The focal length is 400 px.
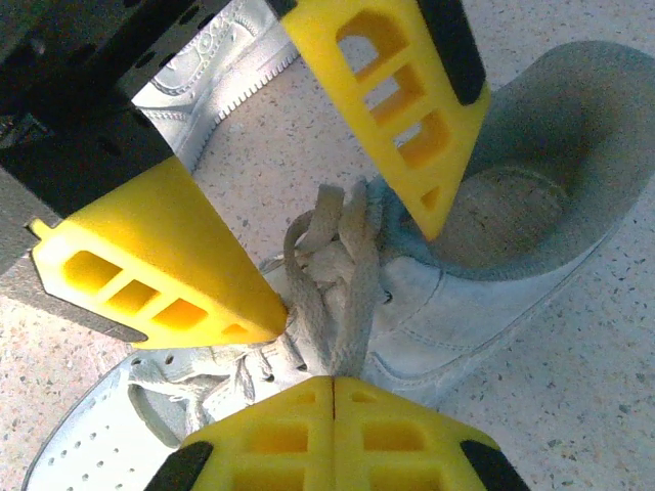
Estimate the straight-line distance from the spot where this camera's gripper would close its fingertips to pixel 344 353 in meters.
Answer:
0.018

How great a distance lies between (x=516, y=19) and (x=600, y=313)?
0.205 m

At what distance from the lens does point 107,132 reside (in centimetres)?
9.8

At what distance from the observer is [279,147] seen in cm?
26.0

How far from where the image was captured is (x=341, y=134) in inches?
10.16

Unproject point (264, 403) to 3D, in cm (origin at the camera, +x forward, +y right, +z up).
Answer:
(7.7, -1.2, -3.0)

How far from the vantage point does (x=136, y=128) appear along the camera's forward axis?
11.0cm

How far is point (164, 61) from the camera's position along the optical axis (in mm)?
103

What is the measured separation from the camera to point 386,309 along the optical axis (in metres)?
0.115

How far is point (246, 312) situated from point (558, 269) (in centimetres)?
9.7

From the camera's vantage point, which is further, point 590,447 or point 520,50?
point 520,50

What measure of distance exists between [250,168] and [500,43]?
0.188 m

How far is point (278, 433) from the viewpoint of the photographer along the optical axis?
7.2 cm

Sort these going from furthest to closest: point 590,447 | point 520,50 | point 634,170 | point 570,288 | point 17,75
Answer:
1. point 520,50
2. point 570,288
3. point 590,447
4. point 634,170
5. point 17,75

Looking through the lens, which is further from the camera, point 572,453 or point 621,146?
point 572,453

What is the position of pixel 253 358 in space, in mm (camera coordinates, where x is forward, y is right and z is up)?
(132, -25, -36)

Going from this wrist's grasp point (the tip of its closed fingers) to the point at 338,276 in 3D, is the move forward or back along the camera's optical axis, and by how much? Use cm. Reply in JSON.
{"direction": "forward", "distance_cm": 2.2}

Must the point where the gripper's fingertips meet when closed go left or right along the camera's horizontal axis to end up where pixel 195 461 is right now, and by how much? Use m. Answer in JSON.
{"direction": "left", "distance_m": 0.021}

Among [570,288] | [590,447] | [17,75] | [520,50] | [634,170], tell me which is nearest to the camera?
[17,75]

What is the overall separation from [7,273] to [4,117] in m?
0.032

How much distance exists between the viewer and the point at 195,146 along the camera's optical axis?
0.254 m

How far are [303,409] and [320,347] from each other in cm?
4.8

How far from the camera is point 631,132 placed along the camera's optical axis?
0.397 ft

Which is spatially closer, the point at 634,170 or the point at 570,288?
the point at 634,170

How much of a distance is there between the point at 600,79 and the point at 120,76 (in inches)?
5.43

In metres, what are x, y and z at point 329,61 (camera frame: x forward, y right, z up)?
(0.067, 0.000, 0.032)

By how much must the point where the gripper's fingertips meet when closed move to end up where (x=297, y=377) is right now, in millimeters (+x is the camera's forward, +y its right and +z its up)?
(42, -12, -9)
